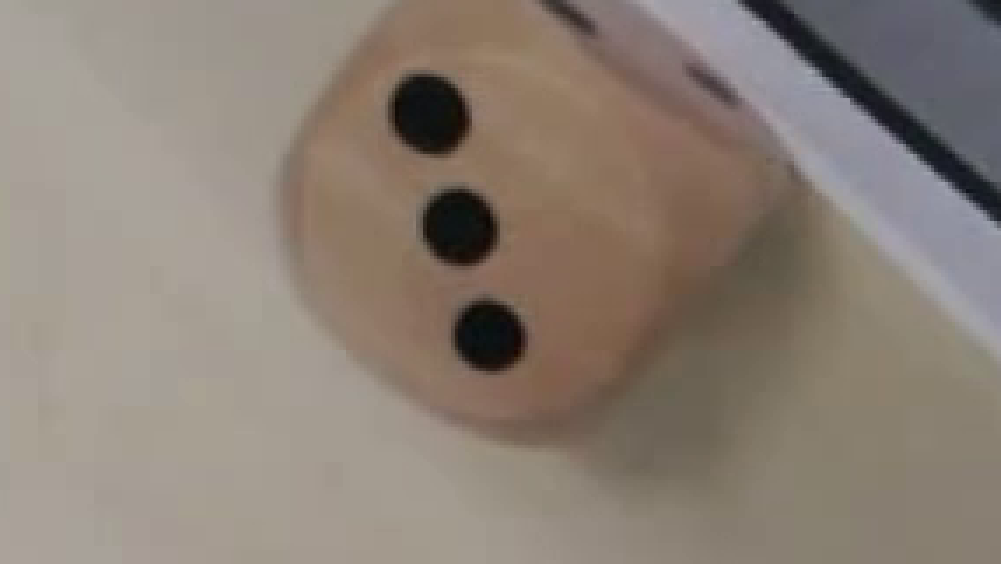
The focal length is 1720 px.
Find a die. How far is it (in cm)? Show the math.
Location: (533, 194)
Opposite edges: (347, 58), (666, 321)
Span in pixels = √((666 − 347)² + (321 − 58)²) = 413 px
Physical span ≈ 2.9 cm
Depth = focal length × physical span ÷ span in pixels = 1720 × 2.9 ÷ 413 = 12.1 cm
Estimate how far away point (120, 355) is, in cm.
15.7
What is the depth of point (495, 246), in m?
0.123
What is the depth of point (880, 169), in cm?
14.6
